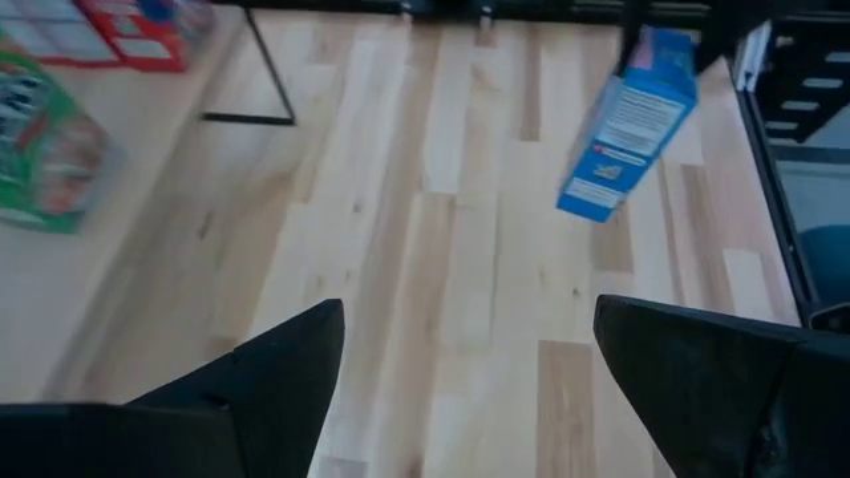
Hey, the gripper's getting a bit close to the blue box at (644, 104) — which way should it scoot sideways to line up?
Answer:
Right.
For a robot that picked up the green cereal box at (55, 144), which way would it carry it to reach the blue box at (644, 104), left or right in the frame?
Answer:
Right.
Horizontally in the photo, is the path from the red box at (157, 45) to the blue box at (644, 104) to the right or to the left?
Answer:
Right.
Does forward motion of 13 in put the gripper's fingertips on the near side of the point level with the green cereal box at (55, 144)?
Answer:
Nope.
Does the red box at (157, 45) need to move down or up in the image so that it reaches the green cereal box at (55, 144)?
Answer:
Down.
